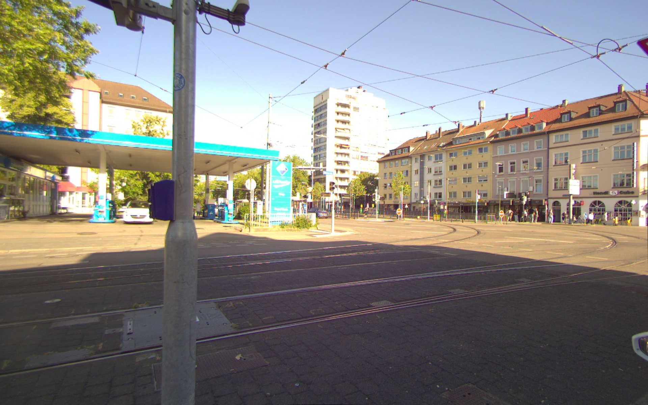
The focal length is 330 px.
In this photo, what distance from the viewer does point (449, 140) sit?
73.2m

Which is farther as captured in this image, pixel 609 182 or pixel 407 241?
pixel 609 182

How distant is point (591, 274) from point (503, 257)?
2.24m

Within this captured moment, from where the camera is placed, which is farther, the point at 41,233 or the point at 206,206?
the point at 206,206

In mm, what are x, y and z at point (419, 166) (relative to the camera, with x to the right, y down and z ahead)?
(21938, -8655, 78813)

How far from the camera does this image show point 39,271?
6.42 m

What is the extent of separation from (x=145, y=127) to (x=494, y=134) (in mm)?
61098

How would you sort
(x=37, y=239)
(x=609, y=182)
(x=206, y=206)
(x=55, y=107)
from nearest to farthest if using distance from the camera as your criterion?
1. (x=37, y=239)
2. (x=206, y=206)
3. (x=55, y=107)
4. (x=609, y=182)

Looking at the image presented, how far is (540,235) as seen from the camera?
1664 centimetres

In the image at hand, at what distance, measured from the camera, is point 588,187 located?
49814mm

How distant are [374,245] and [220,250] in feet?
16.6

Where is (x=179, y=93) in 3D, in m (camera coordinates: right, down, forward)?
(-0.72, -0.52, 1.62)

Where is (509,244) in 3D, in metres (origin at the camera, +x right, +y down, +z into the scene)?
(6.92, 1.42, 12.55)

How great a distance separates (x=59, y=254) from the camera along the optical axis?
8.96 meters

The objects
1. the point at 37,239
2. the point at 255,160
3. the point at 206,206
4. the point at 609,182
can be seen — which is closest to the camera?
the point at 37,239

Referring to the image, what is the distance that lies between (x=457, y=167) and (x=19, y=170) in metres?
67.8

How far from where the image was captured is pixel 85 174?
48.4m

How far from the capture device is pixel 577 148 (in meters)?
51.1

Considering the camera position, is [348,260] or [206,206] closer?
[348,260]

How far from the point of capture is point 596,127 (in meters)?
49.0

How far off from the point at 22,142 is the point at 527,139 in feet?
215

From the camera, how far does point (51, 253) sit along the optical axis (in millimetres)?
9588

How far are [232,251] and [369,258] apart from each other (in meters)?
3.96
